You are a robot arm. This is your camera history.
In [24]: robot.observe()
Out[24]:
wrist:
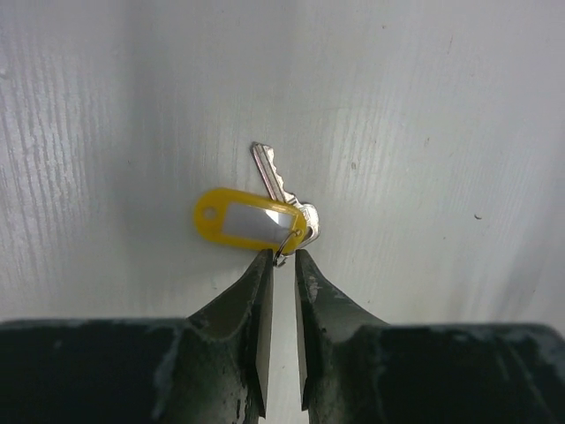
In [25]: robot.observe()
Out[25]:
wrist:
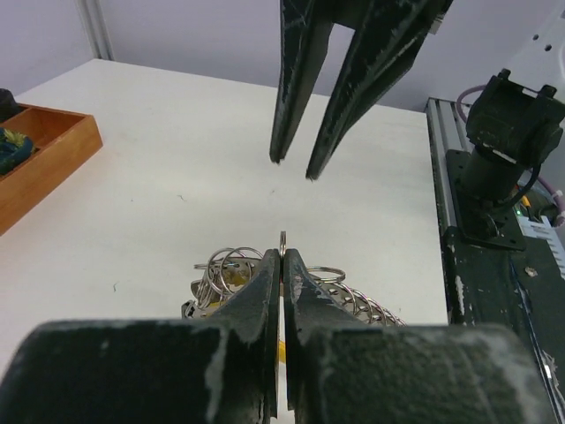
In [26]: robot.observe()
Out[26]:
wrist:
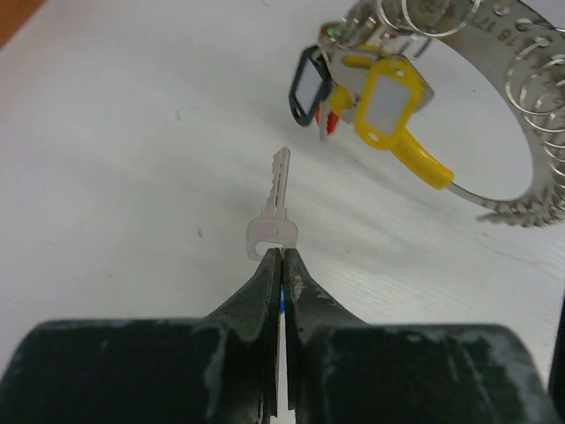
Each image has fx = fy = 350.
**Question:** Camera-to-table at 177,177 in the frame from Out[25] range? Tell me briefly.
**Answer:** Looks like 447 mm.

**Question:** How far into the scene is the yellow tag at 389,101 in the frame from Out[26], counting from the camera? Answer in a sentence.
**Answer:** The yellow tag at 389,101 in the frame from Out[26] sits about 140 mm away.

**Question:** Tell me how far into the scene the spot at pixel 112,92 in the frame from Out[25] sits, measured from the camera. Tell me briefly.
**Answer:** Depth: 620 mm.

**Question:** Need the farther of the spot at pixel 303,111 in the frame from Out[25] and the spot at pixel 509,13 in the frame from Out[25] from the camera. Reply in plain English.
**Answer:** Farther: the spot at pixel 509,13 in the frame from Out[25]

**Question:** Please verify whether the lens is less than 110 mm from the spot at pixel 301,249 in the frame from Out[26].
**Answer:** No

